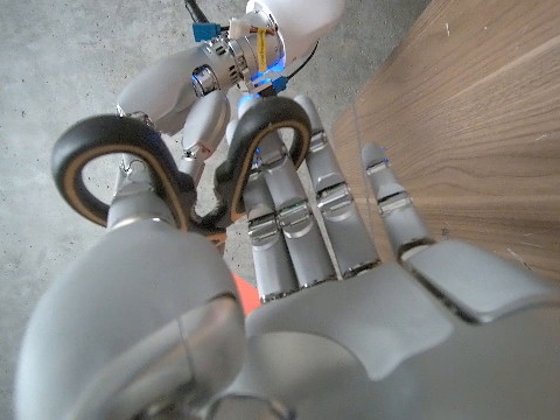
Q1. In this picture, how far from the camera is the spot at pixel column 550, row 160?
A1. 19.9 cm

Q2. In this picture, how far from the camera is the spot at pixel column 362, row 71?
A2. 84.1 cm

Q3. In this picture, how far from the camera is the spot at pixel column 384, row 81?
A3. 43.9 cm

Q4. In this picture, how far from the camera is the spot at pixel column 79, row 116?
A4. 81.1 cm

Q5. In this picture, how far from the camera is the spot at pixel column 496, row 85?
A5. 23.5 cm

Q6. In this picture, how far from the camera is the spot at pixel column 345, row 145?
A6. 69.6 cm

